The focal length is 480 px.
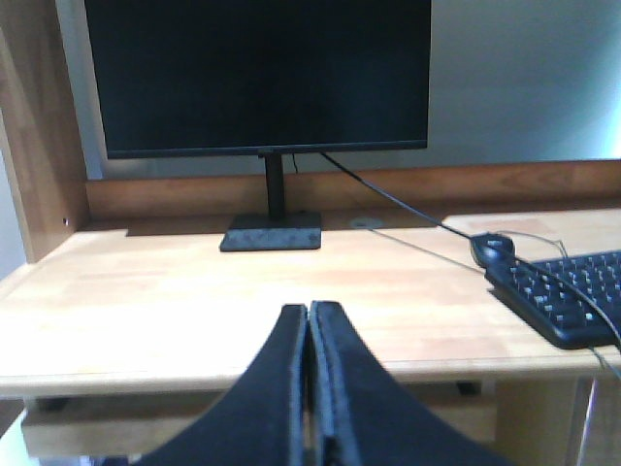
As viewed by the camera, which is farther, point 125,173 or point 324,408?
point 125,173

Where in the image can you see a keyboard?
(568,292)

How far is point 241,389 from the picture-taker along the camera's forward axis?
0.255ft

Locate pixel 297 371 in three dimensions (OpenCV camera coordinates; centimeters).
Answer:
(-0.2, 2.7, 8.4)

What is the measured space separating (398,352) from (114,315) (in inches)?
14.32

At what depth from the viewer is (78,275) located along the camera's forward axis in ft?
2.432

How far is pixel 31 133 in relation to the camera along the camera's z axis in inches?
31.24

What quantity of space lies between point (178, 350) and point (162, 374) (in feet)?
0.127

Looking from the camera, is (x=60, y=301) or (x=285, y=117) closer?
(x=60, y=301)

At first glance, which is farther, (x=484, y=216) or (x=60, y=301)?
(x=484, y=216)

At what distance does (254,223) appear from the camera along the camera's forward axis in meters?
0.923

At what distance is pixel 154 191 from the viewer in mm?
987

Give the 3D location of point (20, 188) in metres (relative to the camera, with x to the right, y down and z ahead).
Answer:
(-0.452, -0.041, 0.755)

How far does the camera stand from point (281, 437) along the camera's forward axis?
6.4cm

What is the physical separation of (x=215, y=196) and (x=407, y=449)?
0.956m

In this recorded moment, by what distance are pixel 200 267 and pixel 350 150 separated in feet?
1.062

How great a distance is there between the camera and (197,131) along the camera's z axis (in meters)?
0.820

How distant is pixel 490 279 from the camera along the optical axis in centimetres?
63.1
